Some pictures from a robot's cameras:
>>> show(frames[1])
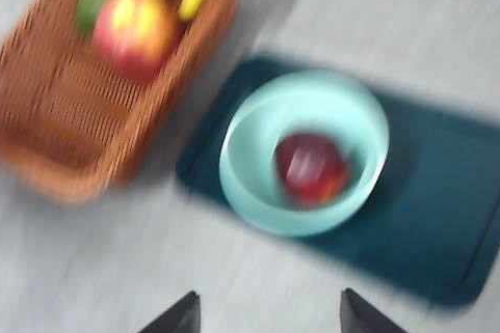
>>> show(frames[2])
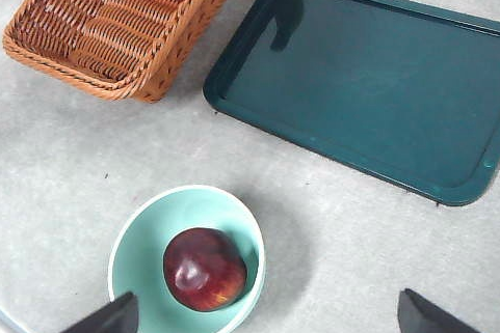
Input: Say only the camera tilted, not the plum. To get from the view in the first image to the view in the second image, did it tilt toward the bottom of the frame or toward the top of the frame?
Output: toward the top of the frame
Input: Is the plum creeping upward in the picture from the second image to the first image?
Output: yes
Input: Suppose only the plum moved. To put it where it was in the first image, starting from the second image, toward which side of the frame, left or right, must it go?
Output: right
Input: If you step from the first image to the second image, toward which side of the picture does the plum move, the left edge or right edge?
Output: left edge
